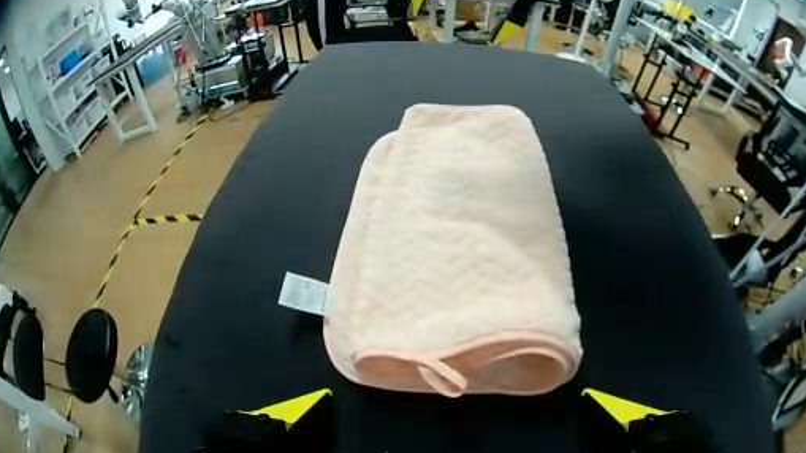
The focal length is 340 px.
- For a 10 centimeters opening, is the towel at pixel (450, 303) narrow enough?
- no
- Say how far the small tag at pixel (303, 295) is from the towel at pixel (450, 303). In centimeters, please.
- 12.9 centimeters
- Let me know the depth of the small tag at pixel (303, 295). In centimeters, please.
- 26.7 centimeters
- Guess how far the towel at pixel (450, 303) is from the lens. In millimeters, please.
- 240 millimeters
